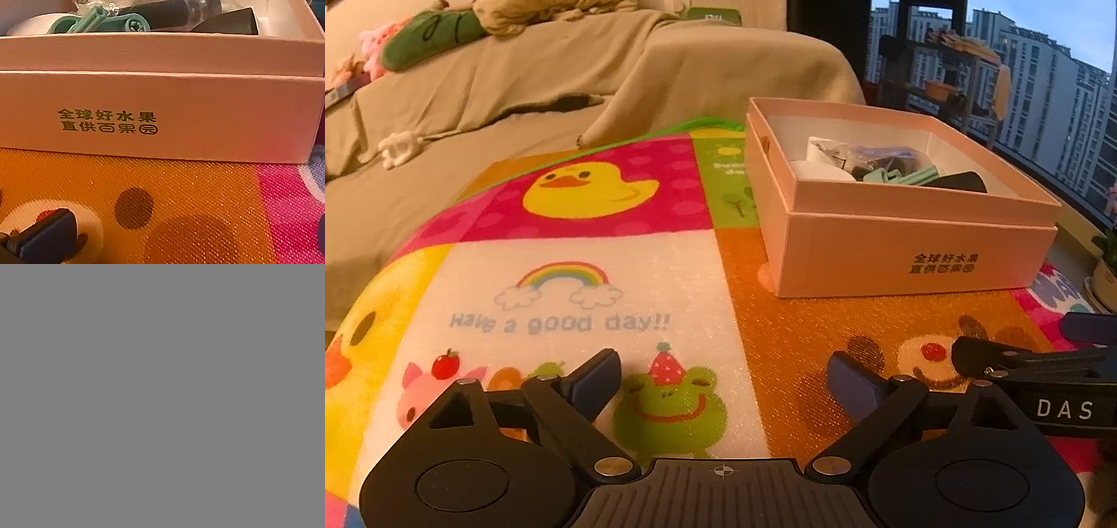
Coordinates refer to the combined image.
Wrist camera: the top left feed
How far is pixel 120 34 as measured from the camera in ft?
0.483

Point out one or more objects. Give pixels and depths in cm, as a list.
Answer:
- worktop (201, 188): 17.0 cm

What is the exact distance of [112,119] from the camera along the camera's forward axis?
0.172 metres

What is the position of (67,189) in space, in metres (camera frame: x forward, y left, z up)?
(0.173, 0.047, -0.028)

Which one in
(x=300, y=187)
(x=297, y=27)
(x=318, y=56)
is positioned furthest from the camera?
(x=297, y=27)

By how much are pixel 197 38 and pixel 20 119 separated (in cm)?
10.0

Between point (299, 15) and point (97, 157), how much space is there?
0.134m

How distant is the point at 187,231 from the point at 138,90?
0.211 feet

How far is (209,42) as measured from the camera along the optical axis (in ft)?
0.473

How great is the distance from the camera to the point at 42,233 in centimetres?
10.3

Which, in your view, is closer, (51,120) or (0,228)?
(0,228)

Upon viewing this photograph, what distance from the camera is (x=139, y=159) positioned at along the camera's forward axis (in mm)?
187

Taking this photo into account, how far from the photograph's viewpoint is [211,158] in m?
0.180

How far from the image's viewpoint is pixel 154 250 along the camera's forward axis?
0.145 m

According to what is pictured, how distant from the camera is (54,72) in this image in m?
0.160

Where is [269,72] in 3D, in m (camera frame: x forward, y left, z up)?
(0.148, -0.044, 0.025)

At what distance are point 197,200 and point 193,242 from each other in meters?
0.023

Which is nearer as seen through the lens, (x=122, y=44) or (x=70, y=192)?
(x=122, y=44)
